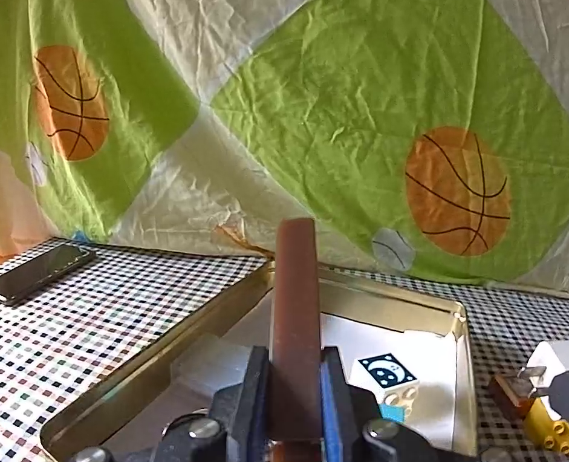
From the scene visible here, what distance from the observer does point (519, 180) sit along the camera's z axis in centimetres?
39.8

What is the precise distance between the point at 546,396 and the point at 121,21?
0.548m

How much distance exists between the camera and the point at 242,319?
327 millimetres

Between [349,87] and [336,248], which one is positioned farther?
[336,248]

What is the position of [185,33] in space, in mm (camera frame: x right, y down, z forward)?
(-118, -237, 385)

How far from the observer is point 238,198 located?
18.13 inches

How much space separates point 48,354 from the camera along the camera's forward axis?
9.87 inches

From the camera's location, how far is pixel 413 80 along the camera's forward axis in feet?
1.239

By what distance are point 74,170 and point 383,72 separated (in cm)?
40.0

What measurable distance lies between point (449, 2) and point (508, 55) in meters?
0.095

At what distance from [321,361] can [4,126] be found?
590 mm

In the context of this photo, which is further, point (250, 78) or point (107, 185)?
point (107, 185)

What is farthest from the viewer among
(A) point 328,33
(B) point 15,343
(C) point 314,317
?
(A) point 328,33

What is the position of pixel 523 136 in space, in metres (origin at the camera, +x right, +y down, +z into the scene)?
(0.296, -0.125, 0.382)

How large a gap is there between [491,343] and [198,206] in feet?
1.253

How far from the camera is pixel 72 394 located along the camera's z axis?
21.5cm

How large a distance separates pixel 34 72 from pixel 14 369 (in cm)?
39.9

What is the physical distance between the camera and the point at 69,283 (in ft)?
1.227

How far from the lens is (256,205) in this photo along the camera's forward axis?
0.462 metres

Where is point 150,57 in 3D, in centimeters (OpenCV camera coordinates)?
(-16.7, -22.0, 40.8)

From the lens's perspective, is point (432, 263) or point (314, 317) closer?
point (314, 317)

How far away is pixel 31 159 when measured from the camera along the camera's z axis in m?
0.444

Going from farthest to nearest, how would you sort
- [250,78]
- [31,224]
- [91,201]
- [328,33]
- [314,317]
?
[31,224]
[91,201]
[250,78]
[328,33]
[314,317]
